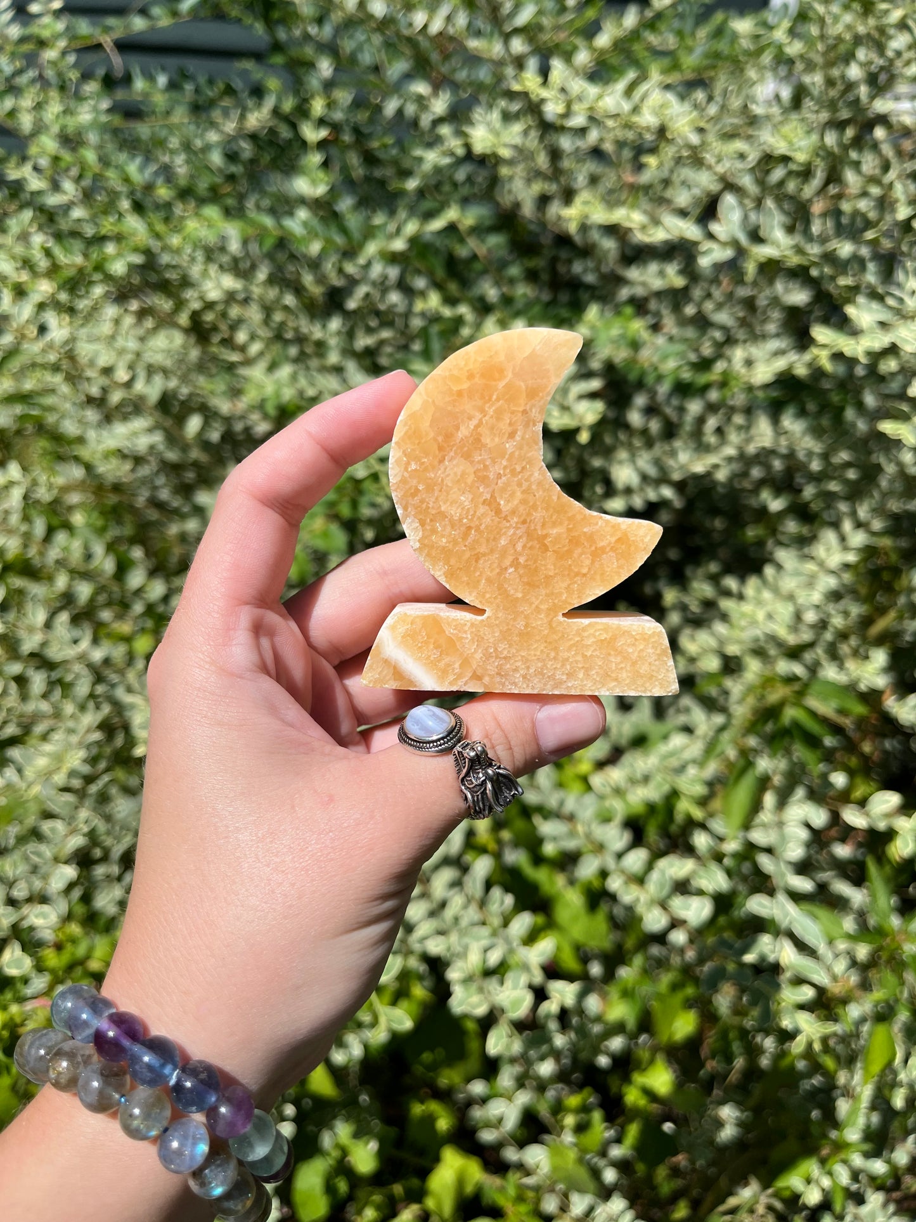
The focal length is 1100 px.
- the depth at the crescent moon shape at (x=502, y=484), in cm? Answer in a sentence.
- The camera's distance to the crescent moon shape at (x=502, y=484) comes out to 24.9 cm.
